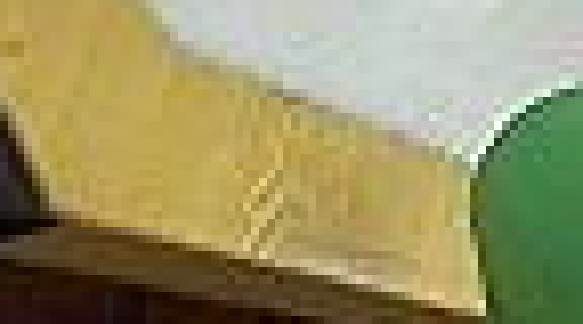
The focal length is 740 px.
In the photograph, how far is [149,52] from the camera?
0.779 ft

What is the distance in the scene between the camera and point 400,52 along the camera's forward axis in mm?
320

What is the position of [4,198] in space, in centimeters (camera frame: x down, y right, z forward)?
(0.9, -7.5, 20.8)

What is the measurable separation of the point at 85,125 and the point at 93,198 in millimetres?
21

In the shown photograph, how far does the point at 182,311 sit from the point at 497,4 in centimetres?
79.9

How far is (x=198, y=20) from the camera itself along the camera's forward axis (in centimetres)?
26.6

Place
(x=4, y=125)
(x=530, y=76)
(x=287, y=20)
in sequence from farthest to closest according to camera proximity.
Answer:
(x=530, y=76)
(x=287, y=20)
(x=4, y=125)

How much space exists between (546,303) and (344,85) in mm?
166

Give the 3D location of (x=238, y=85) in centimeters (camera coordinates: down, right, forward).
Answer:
(-2.7, -1.8, 25.4)

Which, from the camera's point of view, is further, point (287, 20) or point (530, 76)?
point (530, 76)

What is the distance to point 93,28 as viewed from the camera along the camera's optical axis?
0.229 metres

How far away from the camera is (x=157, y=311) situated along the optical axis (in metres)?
1.047

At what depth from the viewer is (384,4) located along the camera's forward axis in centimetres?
31.8

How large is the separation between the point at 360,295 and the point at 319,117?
2.74 inches

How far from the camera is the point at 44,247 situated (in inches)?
10.52

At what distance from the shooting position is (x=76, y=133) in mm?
221

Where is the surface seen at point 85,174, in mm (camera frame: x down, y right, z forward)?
(3, -58, 221)

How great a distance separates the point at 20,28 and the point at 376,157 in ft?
0.433

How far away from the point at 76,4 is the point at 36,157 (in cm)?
4.8

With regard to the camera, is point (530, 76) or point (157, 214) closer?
point (157, 214)

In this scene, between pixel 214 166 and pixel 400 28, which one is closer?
pixel 214 166

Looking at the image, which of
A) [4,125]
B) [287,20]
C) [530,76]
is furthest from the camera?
[530,76]

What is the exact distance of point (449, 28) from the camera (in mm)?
339
